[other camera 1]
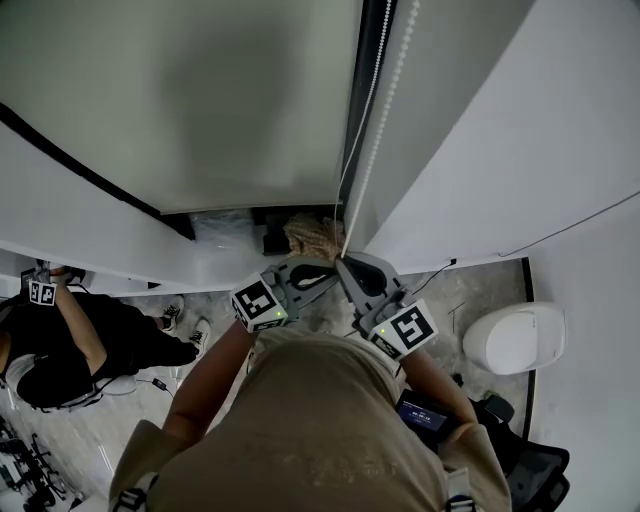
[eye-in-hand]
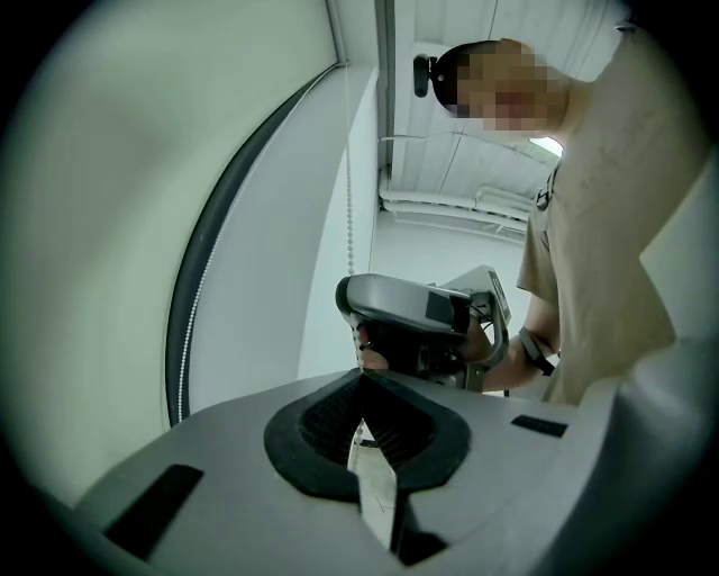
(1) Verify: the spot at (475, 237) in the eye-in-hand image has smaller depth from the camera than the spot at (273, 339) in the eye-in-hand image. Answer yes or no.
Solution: no
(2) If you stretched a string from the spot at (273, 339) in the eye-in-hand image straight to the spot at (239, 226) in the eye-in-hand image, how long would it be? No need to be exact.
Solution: approximately 9 inches
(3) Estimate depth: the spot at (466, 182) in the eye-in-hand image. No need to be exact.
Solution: approximately 61 inches
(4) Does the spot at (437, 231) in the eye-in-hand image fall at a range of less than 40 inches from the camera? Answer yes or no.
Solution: no
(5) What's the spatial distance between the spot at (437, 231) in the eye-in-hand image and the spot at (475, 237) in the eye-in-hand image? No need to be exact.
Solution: approximately 20 inches
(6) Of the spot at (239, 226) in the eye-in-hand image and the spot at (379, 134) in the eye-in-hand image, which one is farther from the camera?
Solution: the spot at (379, 134) in the eye-in-hand image
